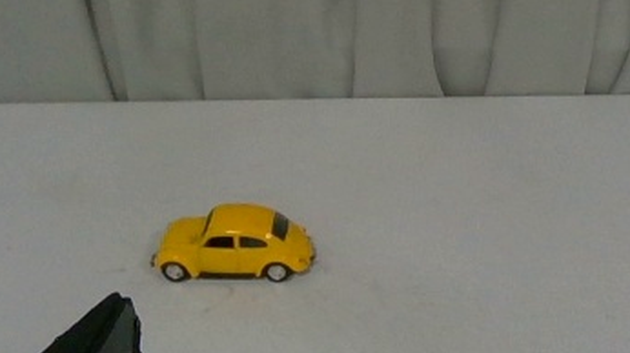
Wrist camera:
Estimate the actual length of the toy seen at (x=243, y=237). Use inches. 4 inches
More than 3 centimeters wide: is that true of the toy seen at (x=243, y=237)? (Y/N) Y
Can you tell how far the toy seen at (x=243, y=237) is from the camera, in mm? 458 millimeters
